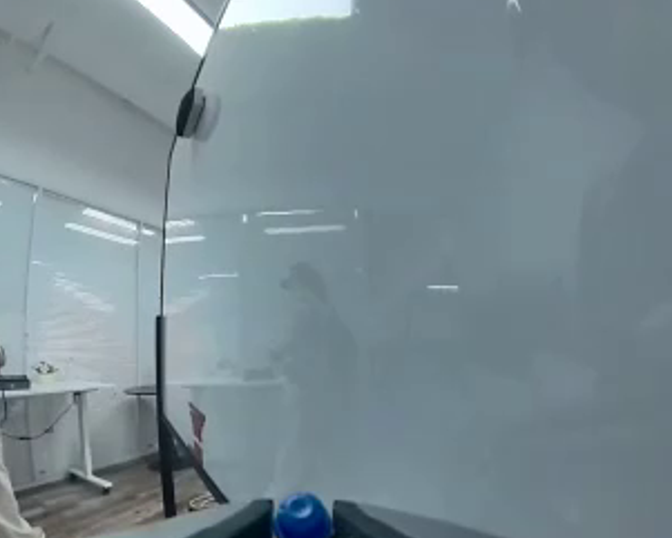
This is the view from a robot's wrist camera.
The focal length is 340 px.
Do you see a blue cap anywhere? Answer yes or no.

Yes.

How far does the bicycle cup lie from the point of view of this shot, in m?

Not visible.

